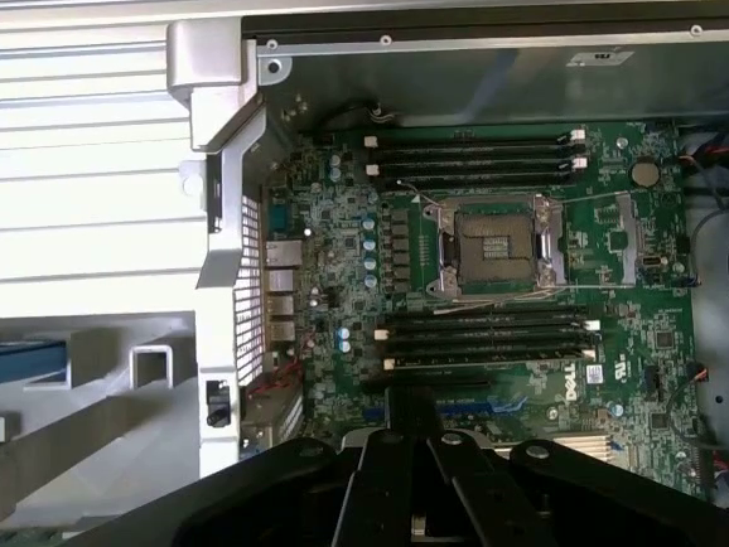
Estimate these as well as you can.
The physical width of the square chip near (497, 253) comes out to 5.3 centimeters.
